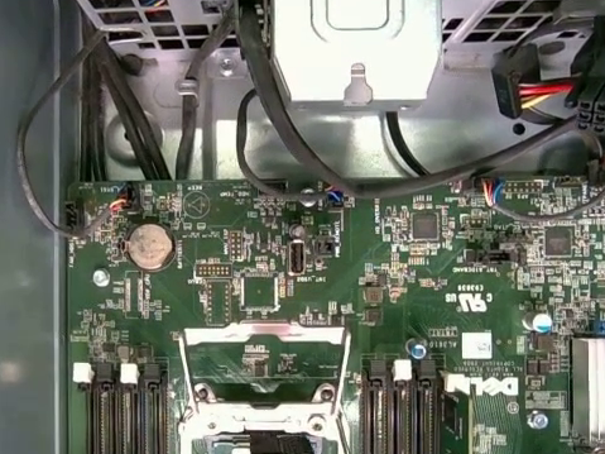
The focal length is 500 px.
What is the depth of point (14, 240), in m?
0.188
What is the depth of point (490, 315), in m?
0.220
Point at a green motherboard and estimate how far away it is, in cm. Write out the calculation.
Position in the image: (401, 331)
Edges: (70, 355), (590, 361)
Size in the image = √((590 − 70)² + (361 − 355)²) = 520 px
Real size ≈ 22.7 cm
Depth = focal length × real size / size in the image = 500 × 22.7 / 520 = 21.8 cm
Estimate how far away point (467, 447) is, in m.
0.189
